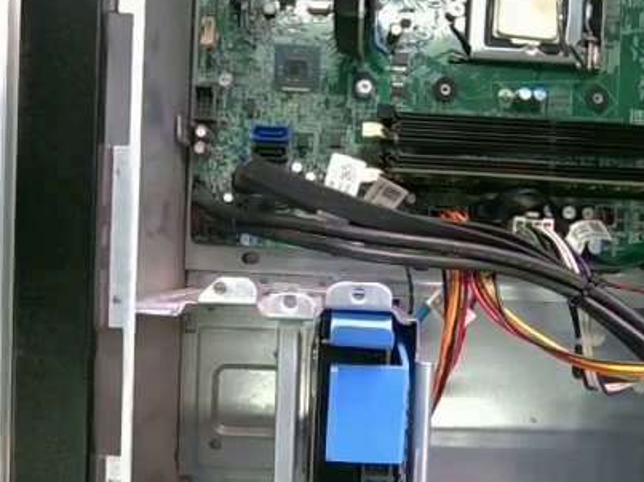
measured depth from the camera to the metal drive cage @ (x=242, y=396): 12.5in.
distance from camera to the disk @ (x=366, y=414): 6.4in.
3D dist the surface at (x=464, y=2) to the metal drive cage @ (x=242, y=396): 8.7in.
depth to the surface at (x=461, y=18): 12.1in.
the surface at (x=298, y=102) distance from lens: 12.1in.
